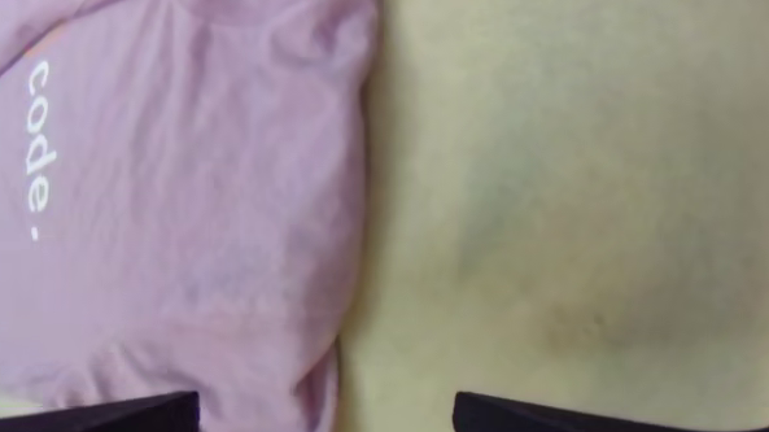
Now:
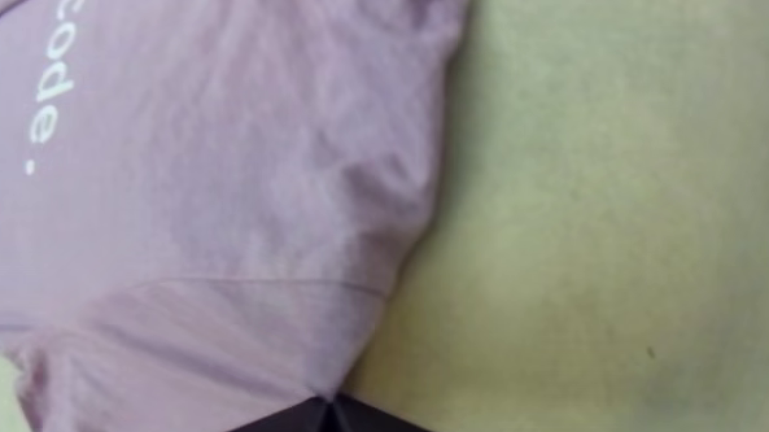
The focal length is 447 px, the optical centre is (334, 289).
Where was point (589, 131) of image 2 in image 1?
[509, 125]
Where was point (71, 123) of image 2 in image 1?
[62, 191]
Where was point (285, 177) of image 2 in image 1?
[247, 217]
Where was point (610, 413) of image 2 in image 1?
[569, 381]
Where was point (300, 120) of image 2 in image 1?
[250, 164]
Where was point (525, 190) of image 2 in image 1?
[455, 192]
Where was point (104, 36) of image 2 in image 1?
[73, 108]
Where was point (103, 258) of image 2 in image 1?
[112, 307]
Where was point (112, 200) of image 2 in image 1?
[110, 256]
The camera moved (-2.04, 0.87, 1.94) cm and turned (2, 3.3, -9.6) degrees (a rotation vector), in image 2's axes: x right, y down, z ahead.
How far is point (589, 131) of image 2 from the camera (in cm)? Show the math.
In image 1: (509, 125)
Lens distortion: too large to triangulate
Depth by eye: about 10.9 cm
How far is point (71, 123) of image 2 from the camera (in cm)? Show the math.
In image 1: (62, 191)
Lens distortion: too large to triangulate
Depth by eye: about 16.8 cm
